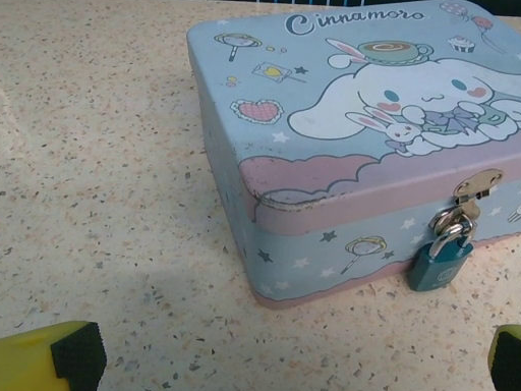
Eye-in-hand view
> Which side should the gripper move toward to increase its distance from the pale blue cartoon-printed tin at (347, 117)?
left
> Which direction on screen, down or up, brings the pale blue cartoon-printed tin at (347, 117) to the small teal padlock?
down
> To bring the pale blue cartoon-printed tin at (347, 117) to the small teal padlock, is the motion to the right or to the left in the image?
right
